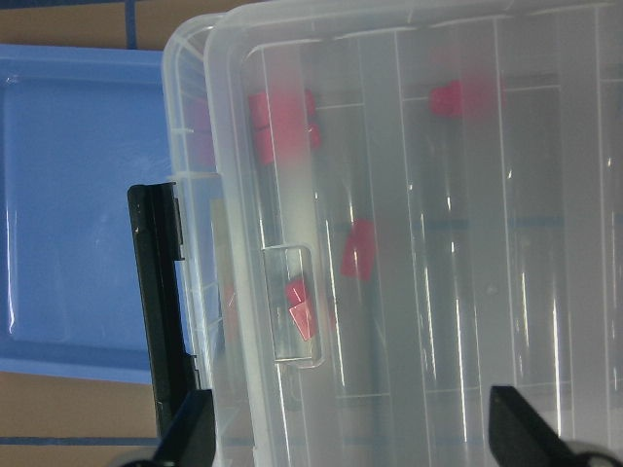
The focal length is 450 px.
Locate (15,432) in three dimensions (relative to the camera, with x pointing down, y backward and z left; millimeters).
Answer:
(225, -511, 341)

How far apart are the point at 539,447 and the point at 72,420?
0.536m

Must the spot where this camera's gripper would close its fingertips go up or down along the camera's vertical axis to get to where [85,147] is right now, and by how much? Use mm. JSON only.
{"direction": "up", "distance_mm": 149}

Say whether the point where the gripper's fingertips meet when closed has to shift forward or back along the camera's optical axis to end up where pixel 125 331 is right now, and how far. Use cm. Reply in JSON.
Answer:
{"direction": "forward", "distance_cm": 32.9}

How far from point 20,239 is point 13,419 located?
208 millimetres

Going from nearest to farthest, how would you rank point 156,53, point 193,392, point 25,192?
point 193,392 < point 156,53 < point 25,192

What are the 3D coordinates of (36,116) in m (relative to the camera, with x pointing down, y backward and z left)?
(-0.124, -0.468, 0.288)

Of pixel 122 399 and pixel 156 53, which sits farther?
pixel 122 399

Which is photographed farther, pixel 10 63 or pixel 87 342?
pixel 87 342

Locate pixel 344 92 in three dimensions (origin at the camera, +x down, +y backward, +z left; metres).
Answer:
(-0.138, -0.438, -0.029)

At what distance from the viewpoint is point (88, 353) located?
1.600 ft

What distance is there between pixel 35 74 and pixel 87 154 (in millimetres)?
93

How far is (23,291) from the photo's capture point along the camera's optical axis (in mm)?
490

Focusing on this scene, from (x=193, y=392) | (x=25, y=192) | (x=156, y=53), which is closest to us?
(x=193, y=392)

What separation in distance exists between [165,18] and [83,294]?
0.986 ft

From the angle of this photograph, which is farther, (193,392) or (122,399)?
(122,399)

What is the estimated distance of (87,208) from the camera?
477 millimetres

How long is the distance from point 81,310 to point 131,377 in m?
0.093

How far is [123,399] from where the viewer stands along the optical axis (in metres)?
0.499

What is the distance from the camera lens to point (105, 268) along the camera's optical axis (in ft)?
1.583

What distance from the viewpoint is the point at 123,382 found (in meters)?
0.495

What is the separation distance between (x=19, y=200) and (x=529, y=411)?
52.1cm

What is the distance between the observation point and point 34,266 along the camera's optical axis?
0.487 m

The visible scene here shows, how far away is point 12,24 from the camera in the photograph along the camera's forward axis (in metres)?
0.459

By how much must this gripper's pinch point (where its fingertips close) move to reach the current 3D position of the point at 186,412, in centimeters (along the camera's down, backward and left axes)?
(-0.7, 3.1, 4.9)

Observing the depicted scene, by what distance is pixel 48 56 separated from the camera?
0.440 metres

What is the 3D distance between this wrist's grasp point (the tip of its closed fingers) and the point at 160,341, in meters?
0.187
